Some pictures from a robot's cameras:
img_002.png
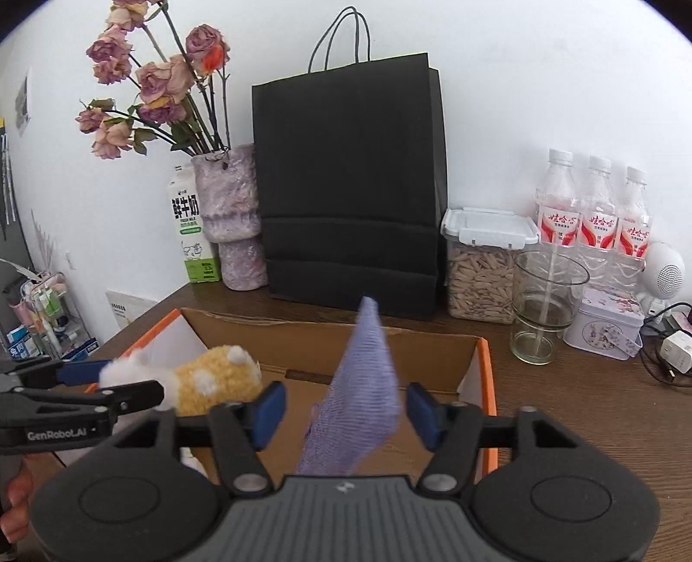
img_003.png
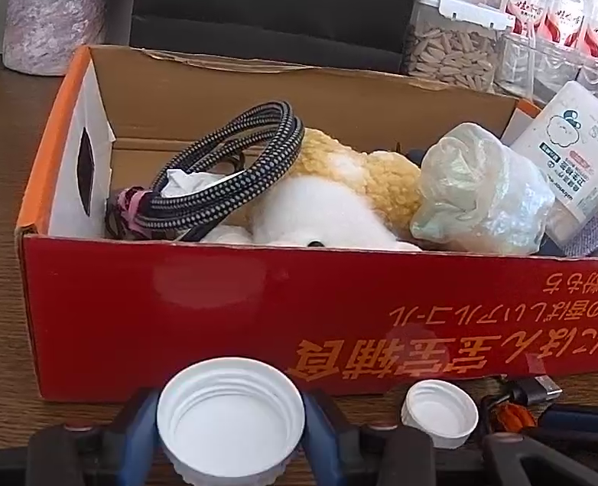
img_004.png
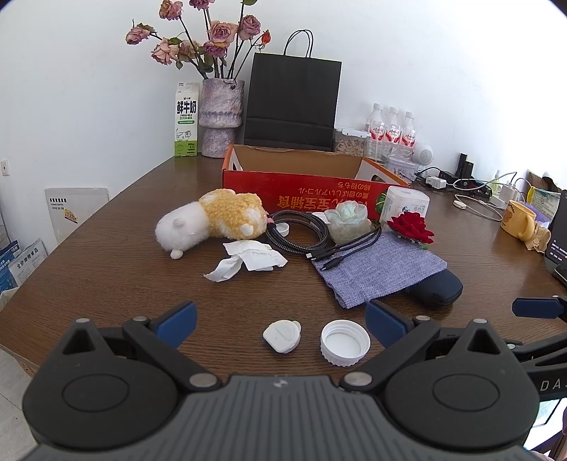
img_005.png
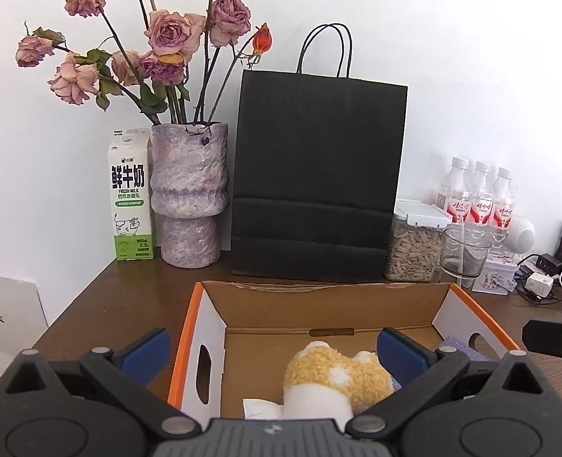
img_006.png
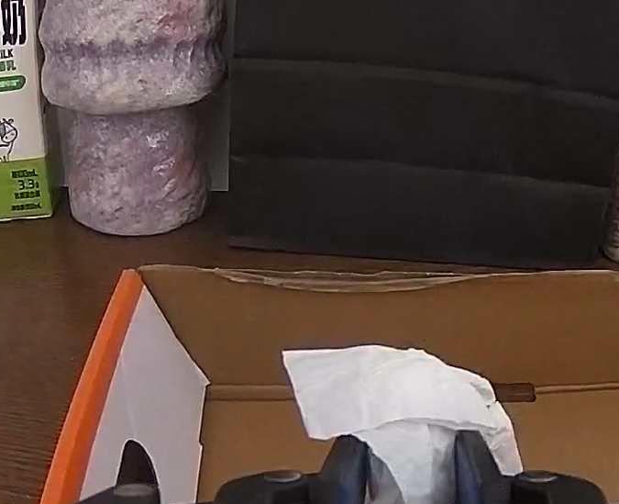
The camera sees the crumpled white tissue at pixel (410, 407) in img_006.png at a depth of 13.5 centimetres.
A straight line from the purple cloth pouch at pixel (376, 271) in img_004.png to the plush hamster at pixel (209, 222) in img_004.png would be 20.0 centimetres long.
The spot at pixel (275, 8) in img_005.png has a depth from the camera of 49.7 centimetres.
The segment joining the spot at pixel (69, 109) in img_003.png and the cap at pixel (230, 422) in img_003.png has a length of 16.9 centimetres.
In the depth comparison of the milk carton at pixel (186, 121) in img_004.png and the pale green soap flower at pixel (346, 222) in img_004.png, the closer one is the pale green soap flower.
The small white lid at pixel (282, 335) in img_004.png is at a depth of 20.3 centimetres.
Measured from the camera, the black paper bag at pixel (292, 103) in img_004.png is 68.0 centimetres away.
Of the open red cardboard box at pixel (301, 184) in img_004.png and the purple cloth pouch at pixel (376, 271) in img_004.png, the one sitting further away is the open red cardboard box.
